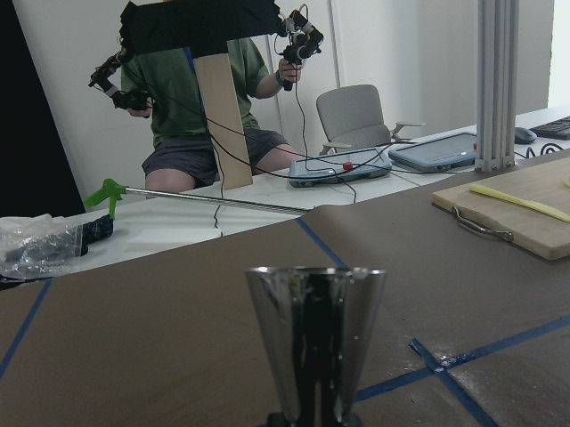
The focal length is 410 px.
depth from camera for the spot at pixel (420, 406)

32.3 centimetres

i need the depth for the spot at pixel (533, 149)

119.5 centimetres

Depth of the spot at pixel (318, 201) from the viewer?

107.0 centimetres

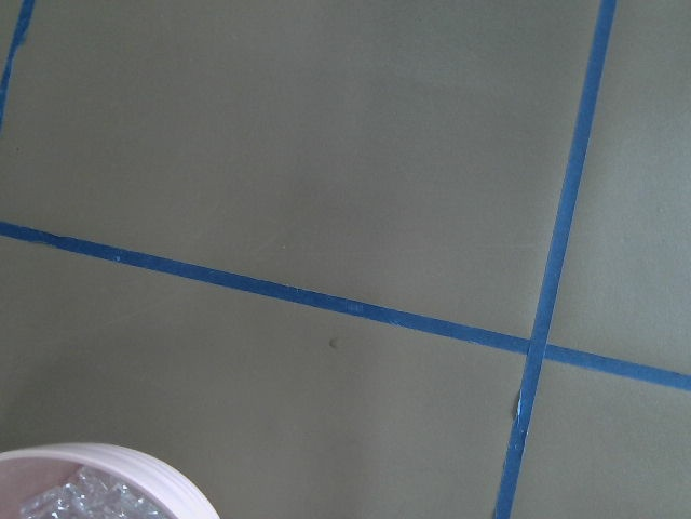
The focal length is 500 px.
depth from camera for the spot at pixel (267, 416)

33.4 centimetres

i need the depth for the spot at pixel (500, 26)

33.8 centimetres

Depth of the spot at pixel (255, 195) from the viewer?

34.2 centimetres

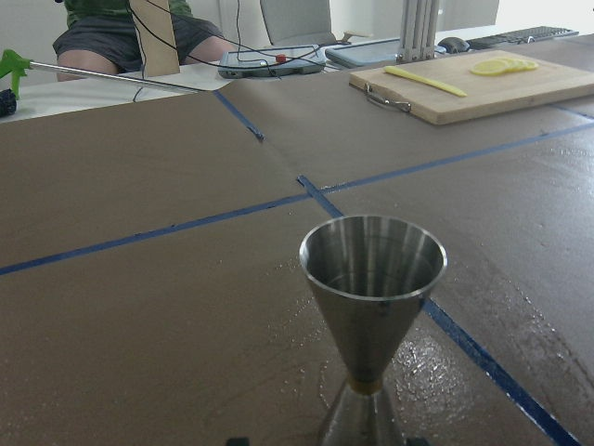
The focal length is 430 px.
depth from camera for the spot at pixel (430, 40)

79.1 centimetres

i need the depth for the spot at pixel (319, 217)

38.0 centimetres

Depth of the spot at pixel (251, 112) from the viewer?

61.9 centimetres

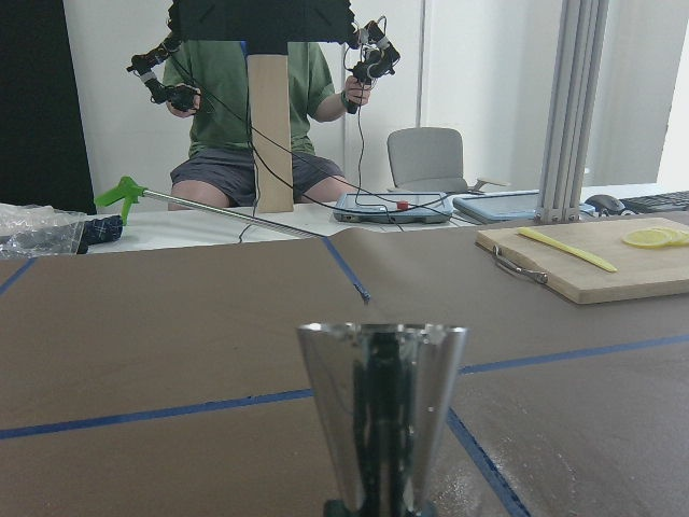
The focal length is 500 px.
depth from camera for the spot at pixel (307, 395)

37.9 centimetres

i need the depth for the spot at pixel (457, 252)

69.6 centimetres

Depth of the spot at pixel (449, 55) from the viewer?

266.8 centimetres

